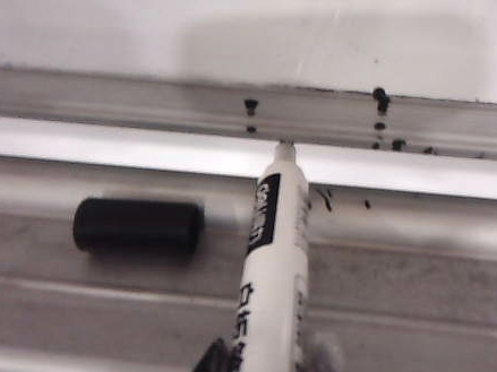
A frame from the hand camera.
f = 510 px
Would a ruler show the loose black cap as wider than 1.2 inches? (yes/no)
no
Now find how far the loose black cap seen at (139, 226) is from the marker seen at (267, 300). (Unit: inches) A rough figure will do. Spell it out.
two inches
From the camera's point of view, is the loose black cap or the marker farther away?
the loose black cap
